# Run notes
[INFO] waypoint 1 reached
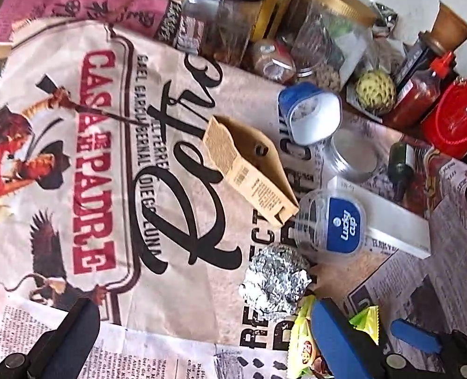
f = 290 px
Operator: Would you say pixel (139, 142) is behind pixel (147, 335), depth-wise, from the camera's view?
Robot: Yes
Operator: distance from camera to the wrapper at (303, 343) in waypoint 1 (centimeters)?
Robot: 19.8
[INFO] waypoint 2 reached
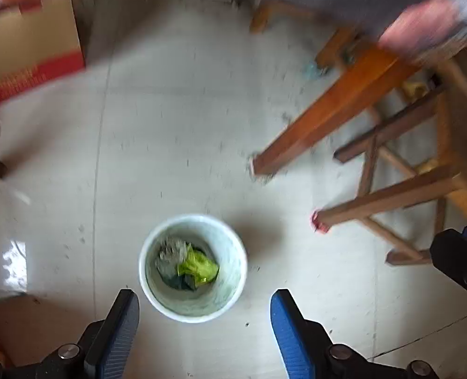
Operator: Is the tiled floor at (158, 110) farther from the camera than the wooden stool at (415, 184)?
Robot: Yes
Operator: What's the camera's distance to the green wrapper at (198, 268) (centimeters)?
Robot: 55.6
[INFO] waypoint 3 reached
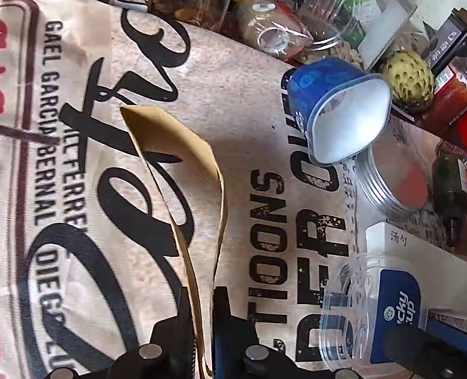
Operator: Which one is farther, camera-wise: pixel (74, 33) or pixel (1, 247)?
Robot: pixel (74, 33)
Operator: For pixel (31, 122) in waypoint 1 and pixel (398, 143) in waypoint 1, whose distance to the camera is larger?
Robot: pixel (398, 143) in waypoint 1
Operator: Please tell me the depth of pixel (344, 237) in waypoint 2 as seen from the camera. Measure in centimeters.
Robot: 73.8
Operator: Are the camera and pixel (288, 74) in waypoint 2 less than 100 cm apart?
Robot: Yes
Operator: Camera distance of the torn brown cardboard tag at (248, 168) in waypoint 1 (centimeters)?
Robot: 24.7
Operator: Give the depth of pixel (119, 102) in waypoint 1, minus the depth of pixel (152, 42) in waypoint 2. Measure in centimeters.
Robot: -42.9
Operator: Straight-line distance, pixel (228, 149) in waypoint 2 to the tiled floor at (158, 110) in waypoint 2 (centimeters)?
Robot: 19.6
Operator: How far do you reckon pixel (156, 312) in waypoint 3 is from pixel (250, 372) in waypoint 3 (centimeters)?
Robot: 6.7
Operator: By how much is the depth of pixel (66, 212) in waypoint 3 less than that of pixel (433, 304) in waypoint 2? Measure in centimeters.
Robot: 69.1
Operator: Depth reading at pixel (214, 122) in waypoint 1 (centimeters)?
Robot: 26.3
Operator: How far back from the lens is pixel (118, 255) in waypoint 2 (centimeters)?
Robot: 55.5
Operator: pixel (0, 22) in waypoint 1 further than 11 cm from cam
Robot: Yes
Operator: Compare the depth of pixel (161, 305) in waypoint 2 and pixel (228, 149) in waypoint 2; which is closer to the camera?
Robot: pixel (161, 305) in waypoint 2
